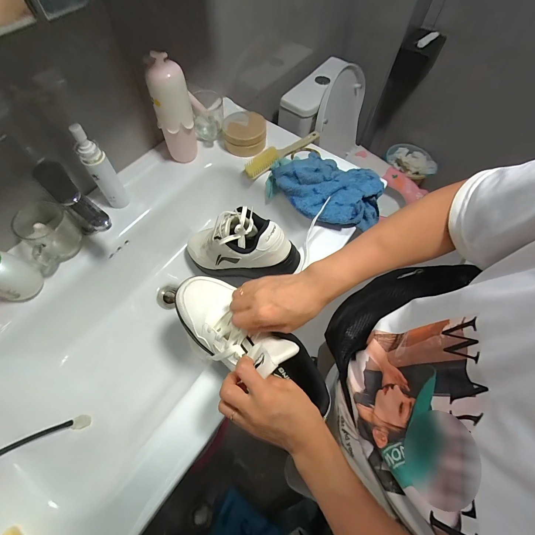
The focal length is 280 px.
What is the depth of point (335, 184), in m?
0.581
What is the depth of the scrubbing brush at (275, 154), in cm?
67.8
